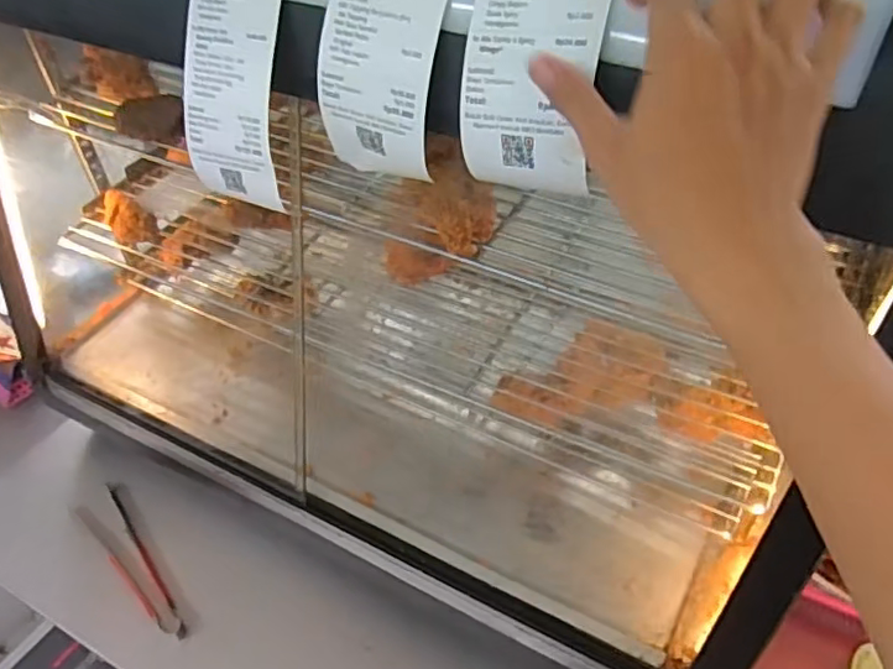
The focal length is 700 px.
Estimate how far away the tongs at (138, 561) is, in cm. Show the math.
Endpoints: (86, 503), (182, 639)
Real span ~ 20.6 cm
Span in the image = sqrt((182 - 86)**2 + (639 - 503)**2) = 166 px
Depth = focal length * real span / span in the image = 700 * 20.6 / 166 = 86.9 cm
